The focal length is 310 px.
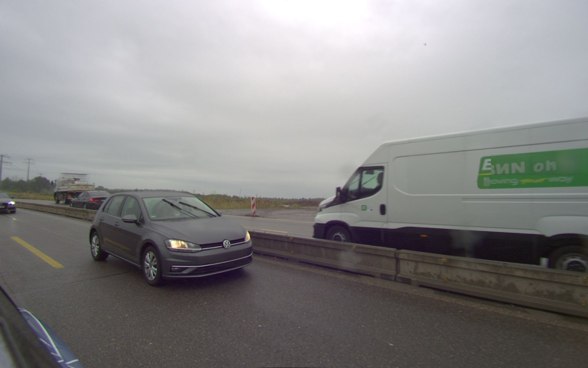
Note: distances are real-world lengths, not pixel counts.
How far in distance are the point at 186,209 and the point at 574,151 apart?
705cm

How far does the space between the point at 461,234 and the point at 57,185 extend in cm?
4157

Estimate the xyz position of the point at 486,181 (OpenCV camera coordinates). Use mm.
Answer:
(3368, -32, 5230)

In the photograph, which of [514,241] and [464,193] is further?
[464,193]

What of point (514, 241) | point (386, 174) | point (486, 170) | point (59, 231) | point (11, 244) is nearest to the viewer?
point (514, 241)

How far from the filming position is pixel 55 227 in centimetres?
1281

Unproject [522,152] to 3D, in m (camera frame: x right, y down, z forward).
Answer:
(3.76, -0.48, 4.94)

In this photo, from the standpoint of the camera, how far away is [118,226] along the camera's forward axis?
5.75 meters

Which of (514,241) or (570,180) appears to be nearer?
(570,180)

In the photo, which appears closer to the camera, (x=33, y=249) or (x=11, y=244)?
(x=33, y=249)

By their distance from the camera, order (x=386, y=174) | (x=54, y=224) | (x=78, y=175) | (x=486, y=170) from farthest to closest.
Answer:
1. (x=78, y=175)
2. (x=54, y=224)
3. (x=386, y=174)
4. (x=486, y=170)

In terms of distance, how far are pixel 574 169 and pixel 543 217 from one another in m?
0.78

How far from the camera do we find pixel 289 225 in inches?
535

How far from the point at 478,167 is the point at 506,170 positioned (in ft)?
1.32

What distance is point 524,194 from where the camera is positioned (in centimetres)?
487

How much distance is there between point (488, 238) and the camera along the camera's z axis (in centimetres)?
514

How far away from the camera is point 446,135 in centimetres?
570

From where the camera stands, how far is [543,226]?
4.67 meters

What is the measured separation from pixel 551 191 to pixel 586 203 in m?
0.41

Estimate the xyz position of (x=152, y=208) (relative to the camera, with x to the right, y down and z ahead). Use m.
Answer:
(-3.20, 0.58, 7.16)

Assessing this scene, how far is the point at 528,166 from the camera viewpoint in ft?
16.0

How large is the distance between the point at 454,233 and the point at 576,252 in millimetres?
1599

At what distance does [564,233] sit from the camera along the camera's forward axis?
14.8ft
